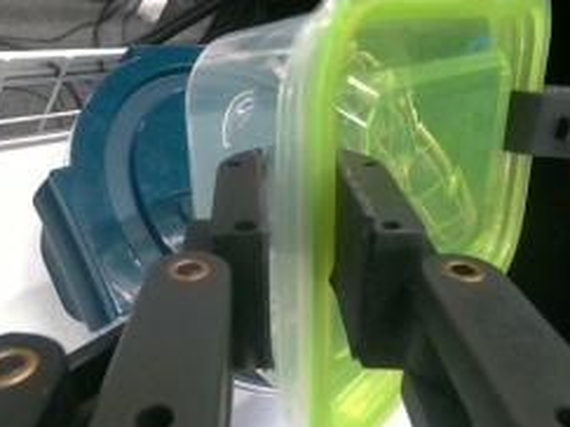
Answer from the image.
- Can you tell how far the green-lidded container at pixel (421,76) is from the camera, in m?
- 0.18 m
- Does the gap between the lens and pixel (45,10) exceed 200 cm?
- No
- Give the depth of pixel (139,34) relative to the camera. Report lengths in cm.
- 142 cm
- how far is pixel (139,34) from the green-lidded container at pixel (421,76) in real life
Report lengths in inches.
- 55 in
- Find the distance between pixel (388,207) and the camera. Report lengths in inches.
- 3 in
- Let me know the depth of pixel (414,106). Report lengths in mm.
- 183 mm
